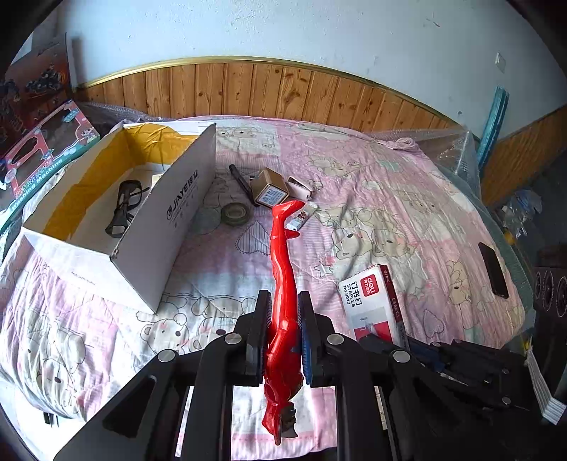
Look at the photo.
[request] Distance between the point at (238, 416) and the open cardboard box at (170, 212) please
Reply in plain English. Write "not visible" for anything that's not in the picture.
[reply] Going straight from the point at (238, 416) to the open cardboard box at (170, 212) covers 24.4 cm.
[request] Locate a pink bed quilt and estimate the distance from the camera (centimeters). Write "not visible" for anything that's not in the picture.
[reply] (390, 198), 46.1 cm
